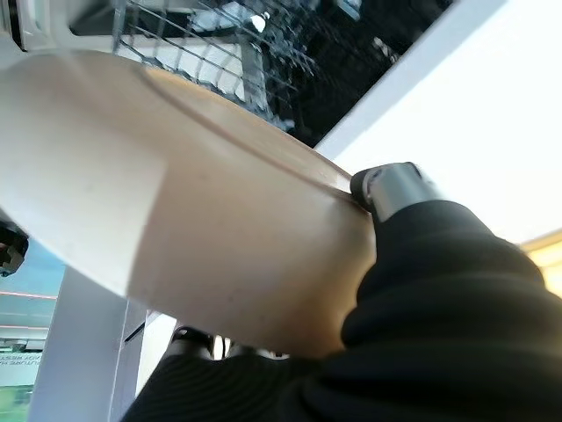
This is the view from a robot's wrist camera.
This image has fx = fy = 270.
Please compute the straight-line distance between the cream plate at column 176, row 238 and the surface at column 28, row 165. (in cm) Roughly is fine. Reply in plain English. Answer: The actual distance between the cream plate at column 176, row 238 and the surface at column 28, row 165 is close to 4 cm.
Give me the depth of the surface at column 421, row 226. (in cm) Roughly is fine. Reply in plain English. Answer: Measured from the camera, the surface at column 421, row 226 is 6 cm away.
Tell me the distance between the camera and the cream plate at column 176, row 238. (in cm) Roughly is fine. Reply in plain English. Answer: The z-distance from the camera to the cream plate at column 176, row 238 is 7 cm.
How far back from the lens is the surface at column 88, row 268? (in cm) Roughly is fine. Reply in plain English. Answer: The surface at column 88, row 268 is at a depth of 7 cm.
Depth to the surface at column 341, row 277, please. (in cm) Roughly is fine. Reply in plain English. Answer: Measured from the camera, the surface at column 341, row 277 is 8 cm away.
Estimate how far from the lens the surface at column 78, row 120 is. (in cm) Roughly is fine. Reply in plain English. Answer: The range from the camera to the surface at column 78, row 120 is 7 cm.
